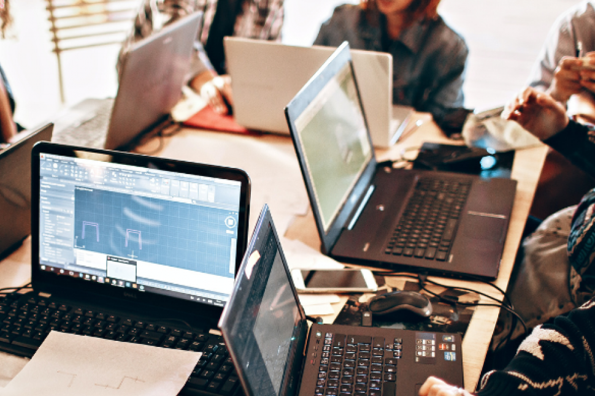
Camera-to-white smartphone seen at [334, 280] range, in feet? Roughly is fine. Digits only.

4

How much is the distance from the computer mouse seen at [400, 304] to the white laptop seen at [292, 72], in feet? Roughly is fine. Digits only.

2

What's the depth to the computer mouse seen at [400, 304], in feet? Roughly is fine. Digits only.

4

